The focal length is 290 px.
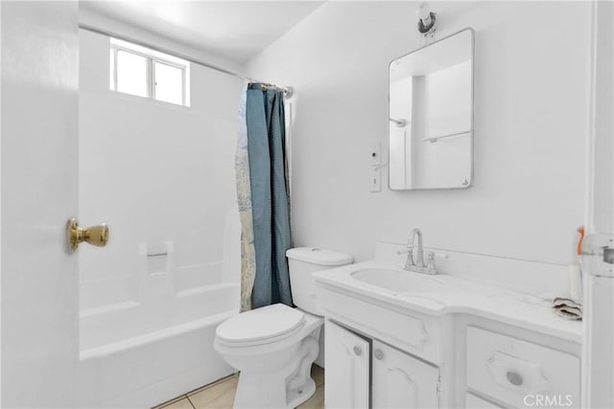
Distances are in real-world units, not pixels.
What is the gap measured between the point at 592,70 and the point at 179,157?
2.43 m

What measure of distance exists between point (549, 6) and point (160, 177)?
2392mm

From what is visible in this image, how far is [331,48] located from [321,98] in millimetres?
307

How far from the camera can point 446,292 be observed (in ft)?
3.39

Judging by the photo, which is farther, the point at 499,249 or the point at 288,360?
the point at 288,360

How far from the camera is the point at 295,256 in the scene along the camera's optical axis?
5.92ft

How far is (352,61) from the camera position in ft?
5.65

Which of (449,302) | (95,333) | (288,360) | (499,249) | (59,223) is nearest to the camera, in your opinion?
(59,223)

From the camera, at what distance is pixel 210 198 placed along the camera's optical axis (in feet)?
8.20

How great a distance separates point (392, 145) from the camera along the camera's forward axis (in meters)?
1.49

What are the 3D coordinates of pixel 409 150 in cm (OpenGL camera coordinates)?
(50, 26, -143)

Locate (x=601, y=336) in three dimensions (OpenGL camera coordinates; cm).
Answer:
(36, -16, -35)

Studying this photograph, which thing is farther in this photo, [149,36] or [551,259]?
[149,36]

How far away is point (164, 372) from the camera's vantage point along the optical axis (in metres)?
1.62

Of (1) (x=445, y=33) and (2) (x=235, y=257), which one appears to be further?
(2) (x=235, y=257)

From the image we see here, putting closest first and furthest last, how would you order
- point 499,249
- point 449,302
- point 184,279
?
point 449,302
point 499,249
point 184,279

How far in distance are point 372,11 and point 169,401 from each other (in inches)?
96.5

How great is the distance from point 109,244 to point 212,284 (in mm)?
828

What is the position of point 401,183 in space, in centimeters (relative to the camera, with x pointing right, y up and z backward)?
(47, 11, -145)

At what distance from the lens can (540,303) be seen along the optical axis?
36.2 inches

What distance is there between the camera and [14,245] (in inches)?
12.0

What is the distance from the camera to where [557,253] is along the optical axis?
39.5 inches

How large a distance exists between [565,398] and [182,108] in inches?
104
